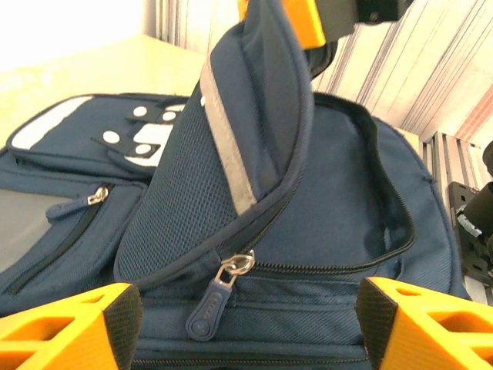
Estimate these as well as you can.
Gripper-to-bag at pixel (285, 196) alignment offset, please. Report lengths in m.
Right: 0.01 meters; up: 0.02 meters.
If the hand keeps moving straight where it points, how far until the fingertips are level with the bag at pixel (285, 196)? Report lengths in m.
0.03 meters.
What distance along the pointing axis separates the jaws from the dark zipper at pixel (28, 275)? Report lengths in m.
0.07 meters.
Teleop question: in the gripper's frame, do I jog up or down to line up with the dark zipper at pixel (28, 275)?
Down.
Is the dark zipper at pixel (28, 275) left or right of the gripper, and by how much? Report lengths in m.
Left: 0.13 meters.
